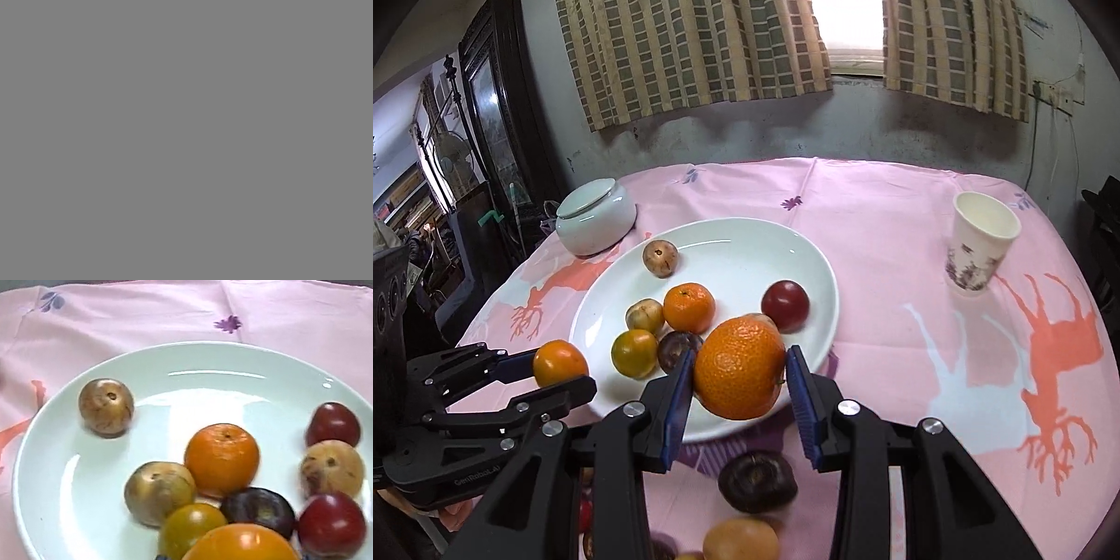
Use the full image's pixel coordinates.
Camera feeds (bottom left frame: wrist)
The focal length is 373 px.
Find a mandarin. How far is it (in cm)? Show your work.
Location: (223, 457)
Endpoints: (207, 426), (237, 490)
Apparent size = sqrt((237 - 207)^2 + (490 - 426)^2) = 71 px
Physical size ≈ 4.2 cm
Depth = focal length * physical size / apparent size = 373 * 4.2 / 71 = 22.1 cm
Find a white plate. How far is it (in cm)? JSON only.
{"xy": [63, 501], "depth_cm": 21.3}
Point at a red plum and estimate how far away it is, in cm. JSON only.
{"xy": [332, 524], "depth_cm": 18.7}
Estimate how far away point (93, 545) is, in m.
0.20
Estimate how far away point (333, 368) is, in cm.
35.6
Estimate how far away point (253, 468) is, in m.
0.22
